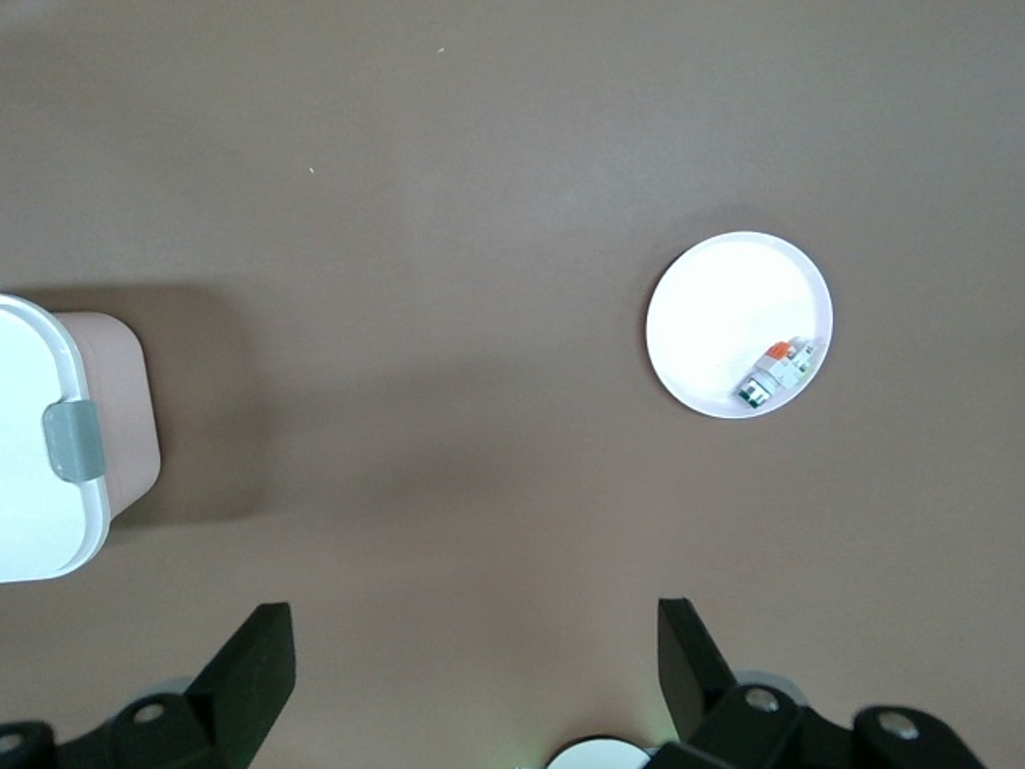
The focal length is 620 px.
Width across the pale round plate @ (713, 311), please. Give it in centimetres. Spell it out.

Nineteen centimetres

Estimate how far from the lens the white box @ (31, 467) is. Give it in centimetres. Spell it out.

Forty-nine centimetres

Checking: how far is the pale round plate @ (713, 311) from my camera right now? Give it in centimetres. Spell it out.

Sixty-two centimetres

